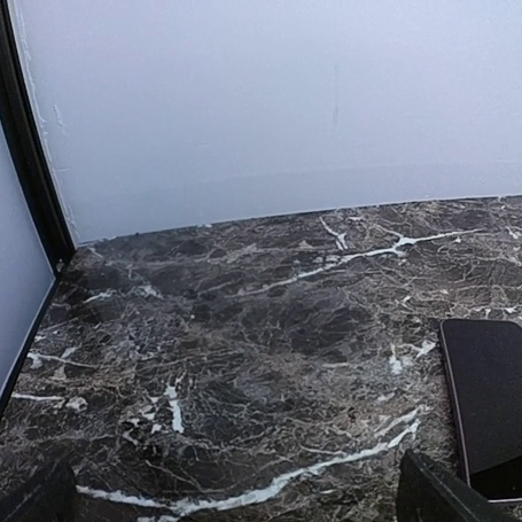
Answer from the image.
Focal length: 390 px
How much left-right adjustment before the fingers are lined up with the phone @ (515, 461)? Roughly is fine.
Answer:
Right 6 in.
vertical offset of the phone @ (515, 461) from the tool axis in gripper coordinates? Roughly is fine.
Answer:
Down 3 in.
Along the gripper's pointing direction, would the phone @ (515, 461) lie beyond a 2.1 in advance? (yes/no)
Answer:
No.
